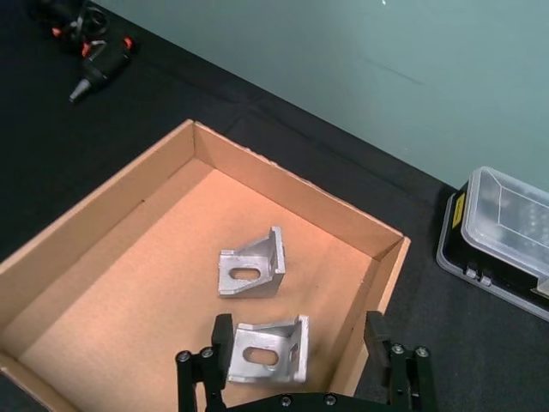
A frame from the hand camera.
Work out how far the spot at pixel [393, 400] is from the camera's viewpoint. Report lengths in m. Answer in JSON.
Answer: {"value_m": 0.115}
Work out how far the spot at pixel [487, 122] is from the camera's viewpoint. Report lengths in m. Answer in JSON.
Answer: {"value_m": 0.545}
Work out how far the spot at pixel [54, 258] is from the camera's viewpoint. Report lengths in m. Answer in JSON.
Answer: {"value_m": 0.214}
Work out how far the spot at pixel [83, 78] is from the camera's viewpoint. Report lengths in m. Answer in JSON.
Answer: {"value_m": 0.327}
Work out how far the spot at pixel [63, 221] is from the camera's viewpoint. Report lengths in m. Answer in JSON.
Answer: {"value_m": 0.209}
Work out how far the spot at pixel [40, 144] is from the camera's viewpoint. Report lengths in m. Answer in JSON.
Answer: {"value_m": 0.291}
